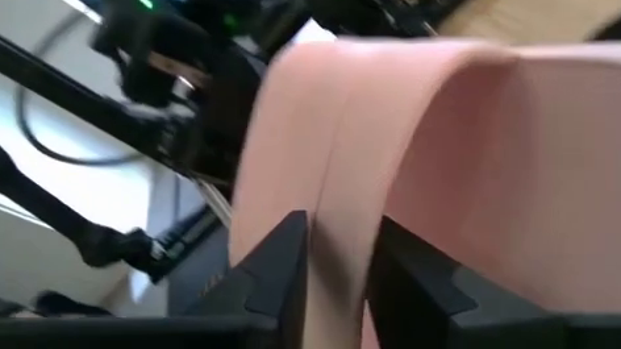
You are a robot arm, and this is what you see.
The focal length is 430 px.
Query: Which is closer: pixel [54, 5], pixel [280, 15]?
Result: It's pixel [280, 15].
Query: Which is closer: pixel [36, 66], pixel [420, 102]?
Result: It's pixel [420, 102].
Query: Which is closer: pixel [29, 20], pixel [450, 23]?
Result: It's pixel [450, 23].
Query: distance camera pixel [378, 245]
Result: I'd say 9.1 centimeters.
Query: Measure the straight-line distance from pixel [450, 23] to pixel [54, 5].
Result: roughly 336.3 centimeters
